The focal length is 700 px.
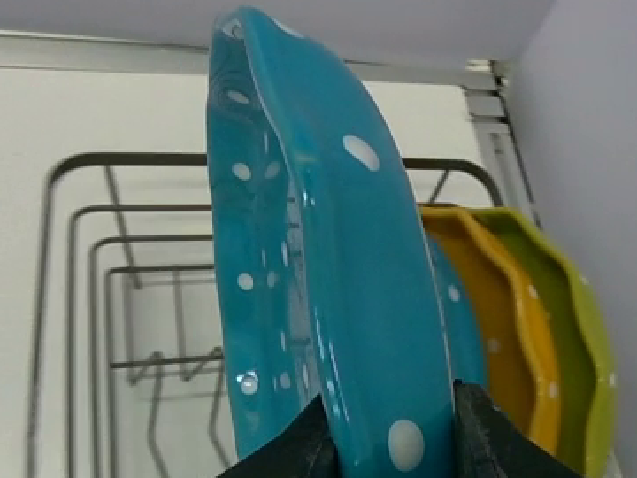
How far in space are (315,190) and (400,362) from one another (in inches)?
1.27

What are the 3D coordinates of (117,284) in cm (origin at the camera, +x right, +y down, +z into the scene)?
(-12.6, 2.9, 45.8)

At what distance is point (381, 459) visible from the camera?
106 millimetres

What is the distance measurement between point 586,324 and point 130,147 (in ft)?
1.130

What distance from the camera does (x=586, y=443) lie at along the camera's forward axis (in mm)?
274

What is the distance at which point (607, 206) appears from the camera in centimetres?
51.7

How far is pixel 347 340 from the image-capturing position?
11.1 centimetres

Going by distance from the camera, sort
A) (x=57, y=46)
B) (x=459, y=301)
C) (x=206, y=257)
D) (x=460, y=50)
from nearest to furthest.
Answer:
(x=459, y=301) < (x=206, y=257) < (x=57, y=46) < (x=460, y=50)

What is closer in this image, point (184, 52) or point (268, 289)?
point (268, 289)

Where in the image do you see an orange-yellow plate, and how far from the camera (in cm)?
[501, 339], 28.9 cm

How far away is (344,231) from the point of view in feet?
0.386

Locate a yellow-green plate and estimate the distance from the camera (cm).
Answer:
[584,349], 28.6 cm

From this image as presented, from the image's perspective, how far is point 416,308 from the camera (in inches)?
4.62

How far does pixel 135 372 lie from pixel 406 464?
1.150 feet

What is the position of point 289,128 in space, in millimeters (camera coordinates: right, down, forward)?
(-5, -19, 127)

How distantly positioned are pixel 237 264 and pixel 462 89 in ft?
1.387

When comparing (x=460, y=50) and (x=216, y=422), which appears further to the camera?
(x=460, y=50)

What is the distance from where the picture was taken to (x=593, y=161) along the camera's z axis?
1.750ft

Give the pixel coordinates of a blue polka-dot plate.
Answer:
(306, 229)

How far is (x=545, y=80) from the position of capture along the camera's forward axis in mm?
597
